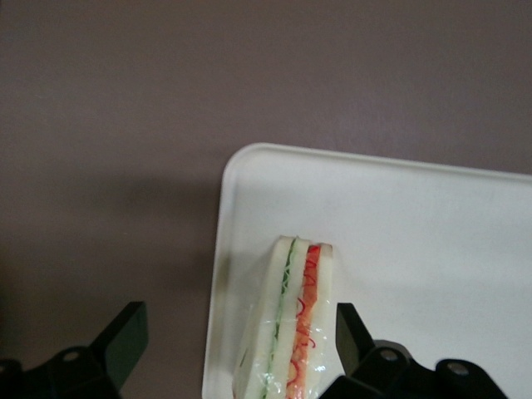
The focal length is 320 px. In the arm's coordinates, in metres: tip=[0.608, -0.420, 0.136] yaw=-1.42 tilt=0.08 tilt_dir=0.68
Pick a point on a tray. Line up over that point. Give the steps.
Tray: at (431, 240)
Going straight down, the gripper lands at: (260, 248)
Gap right in the picture ~ 0.152 m
Gap up in the picture ~ 0.006 m
Picture right, in the arm's axes = (cos(yaw), sin(yaw)) = (cos(-1.42), sin(-1.42)) = (0.150, -0.989)
Picture up, in the arm's axes = (-sin(yaw), cos(yaw)) = (0.989, 0.150)
Move = gap right * picture right + gap up * picture up = 0.152 * (0.150, -0.989) + 0.006 * (0.989, 0.150) = (0.029, -0.149) m
New position = tip + move = (0.608, -0.420) + (0.029, -0.149) = (0.637, -0.569) m
Distance to move = sqrt(0.029**2 + (-0.149)**2) = 0.152 m
Lined up to begin with (within 0.02 m)? 0.152 >= 0.02, so no
